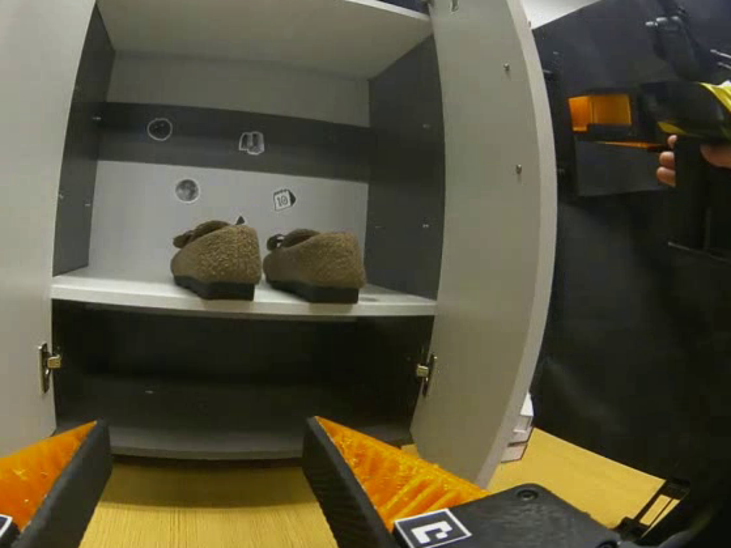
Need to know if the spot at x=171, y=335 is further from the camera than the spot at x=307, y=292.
Yes
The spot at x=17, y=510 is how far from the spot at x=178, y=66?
73.0 centimetres
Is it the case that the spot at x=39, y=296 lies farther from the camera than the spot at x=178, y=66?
No
